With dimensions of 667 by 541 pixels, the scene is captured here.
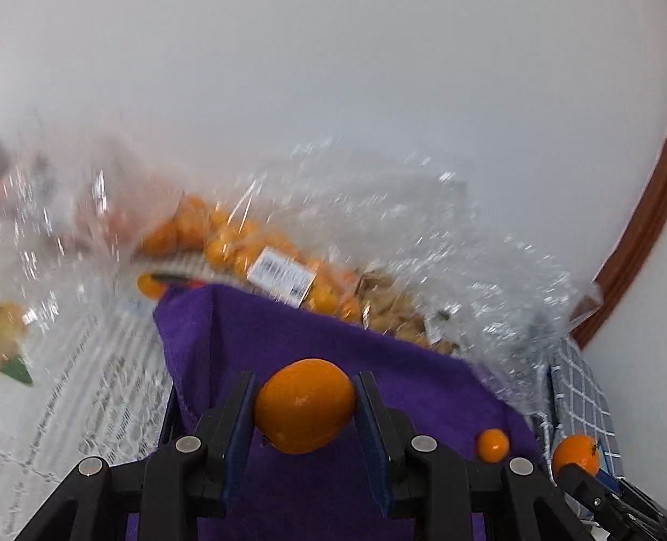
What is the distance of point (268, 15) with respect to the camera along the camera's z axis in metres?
0.281

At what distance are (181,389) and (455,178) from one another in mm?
405

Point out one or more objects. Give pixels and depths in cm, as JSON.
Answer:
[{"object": "small orange", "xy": [492, 446], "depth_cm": 24.5}, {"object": "purple towel", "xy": [310, 516], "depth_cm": 15.3}]

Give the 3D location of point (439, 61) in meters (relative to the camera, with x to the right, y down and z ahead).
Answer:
(0.134, -0.255, 0.332)

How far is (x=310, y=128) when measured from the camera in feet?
1.173

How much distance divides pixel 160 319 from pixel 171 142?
0.234m

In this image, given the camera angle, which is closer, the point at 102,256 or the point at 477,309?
the point at 102,256

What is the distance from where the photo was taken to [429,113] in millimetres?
367

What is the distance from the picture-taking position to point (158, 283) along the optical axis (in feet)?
0.835

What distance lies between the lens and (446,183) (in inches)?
16.21

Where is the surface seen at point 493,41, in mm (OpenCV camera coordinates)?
(214, -301, 319)

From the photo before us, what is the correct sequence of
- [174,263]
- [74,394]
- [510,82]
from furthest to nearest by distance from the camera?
[510,82] → [174,263] → [74,394]

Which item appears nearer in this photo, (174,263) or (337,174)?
(174,263)

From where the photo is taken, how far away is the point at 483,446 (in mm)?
250

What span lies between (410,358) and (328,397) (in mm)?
206

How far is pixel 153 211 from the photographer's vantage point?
0.259 metres

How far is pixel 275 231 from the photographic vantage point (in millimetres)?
332

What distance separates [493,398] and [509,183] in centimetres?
30.4
